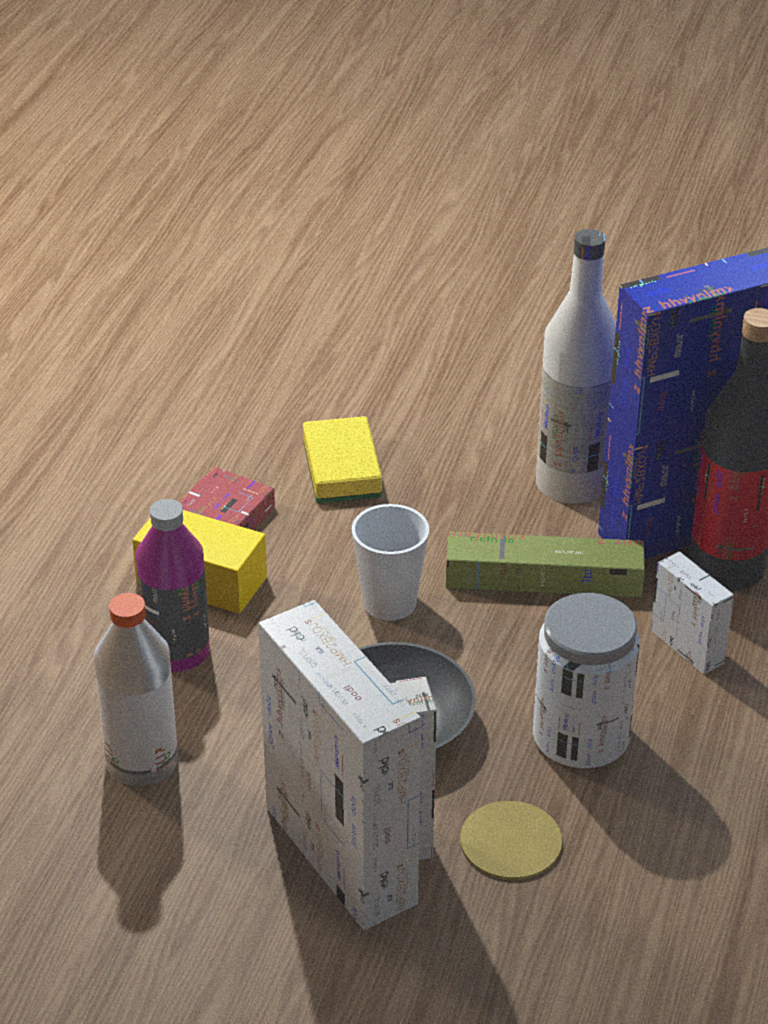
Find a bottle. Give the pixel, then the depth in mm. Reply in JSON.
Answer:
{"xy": [135, 696], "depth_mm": 1865}

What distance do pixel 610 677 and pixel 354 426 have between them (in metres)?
0.533

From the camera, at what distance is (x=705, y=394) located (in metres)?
2.070

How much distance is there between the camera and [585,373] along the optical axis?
7.019 ft

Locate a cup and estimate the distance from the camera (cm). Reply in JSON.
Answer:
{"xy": [390, 558], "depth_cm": 204.2}

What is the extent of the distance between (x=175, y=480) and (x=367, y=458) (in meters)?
0.204

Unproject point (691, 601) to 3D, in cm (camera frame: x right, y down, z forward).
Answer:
(28.7, 8.4, 201.8)

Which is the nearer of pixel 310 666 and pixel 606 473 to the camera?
pixel 310 666

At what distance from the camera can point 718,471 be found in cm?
205.8

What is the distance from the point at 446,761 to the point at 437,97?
1.231 metres

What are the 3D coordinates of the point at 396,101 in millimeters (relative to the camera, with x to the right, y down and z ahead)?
(17, -551, 2901)

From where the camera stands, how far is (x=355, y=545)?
206.2cm

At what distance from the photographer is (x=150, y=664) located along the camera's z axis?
6.088ft

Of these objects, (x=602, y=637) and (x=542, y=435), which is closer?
(x=602, y=637)

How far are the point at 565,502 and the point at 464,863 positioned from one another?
0.506 meters

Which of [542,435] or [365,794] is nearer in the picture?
[365,794]

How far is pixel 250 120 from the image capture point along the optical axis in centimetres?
286.0

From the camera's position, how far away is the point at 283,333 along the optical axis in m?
2.481

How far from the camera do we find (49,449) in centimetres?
231.3
